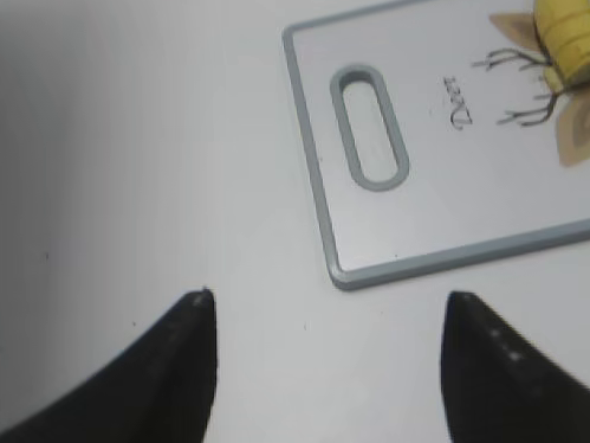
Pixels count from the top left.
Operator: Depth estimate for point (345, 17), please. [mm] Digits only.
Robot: 456
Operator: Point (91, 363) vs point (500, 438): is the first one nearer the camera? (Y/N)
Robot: N
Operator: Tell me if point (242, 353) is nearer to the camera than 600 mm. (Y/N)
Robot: Y
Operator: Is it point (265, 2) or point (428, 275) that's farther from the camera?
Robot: point (265, 2)
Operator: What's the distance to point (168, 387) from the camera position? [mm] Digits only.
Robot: 92
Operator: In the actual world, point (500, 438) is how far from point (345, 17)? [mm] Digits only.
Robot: 418
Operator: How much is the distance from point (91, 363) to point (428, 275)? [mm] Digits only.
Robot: 205
